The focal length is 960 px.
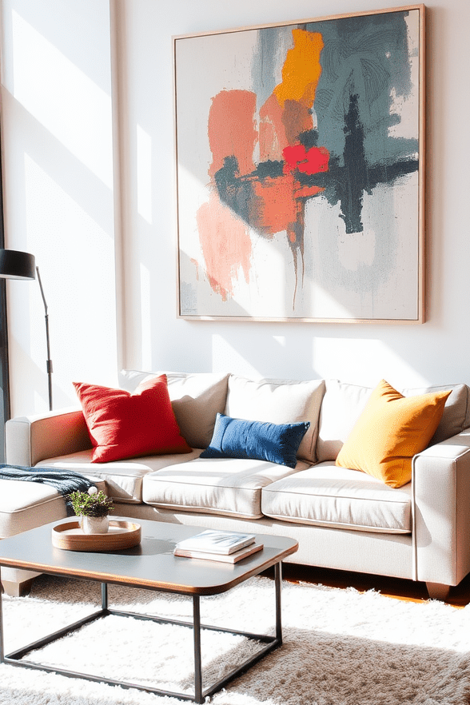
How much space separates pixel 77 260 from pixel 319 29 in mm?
1944

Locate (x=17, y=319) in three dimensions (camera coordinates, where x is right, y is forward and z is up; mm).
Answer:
(-1363, 6005, 207)

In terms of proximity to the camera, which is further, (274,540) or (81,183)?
(81,183)

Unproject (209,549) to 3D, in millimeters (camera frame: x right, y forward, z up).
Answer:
(-86, 3188, -655)

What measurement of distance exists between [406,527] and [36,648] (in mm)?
1533

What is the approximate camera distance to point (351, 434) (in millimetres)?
4446

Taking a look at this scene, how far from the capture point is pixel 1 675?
322cm

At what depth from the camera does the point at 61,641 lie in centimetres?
351

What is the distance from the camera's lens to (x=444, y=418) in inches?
173

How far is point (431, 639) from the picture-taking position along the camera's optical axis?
3456 millimetres

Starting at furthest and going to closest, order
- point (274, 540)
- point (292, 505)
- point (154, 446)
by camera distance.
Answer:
1. point (154, 446)
2. point (292, 505)
3. point (274, 540)

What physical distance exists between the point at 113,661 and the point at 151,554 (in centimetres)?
39

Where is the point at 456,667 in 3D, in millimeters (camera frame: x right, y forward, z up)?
(734, 3179, -1044)

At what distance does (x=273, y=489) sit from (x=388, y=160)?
71.2 inches

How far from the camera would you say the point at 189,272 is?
5447 mm

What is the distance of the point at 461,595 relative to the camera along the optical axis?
4.01m

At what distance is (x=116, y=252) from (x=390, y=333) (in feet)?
5.67

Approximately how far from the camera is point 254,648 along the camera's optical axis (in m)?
3.40

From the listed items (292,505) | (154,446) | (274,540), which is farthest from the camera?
(154,446)

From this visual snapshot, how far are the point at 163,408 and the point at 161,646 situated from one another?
1.72 meters

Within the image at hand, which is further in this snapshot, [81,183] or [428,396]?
[81,183]

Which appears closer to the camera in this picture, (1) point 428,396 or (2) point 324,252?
(1) point 428,396

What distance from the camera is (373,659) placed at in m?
3.27
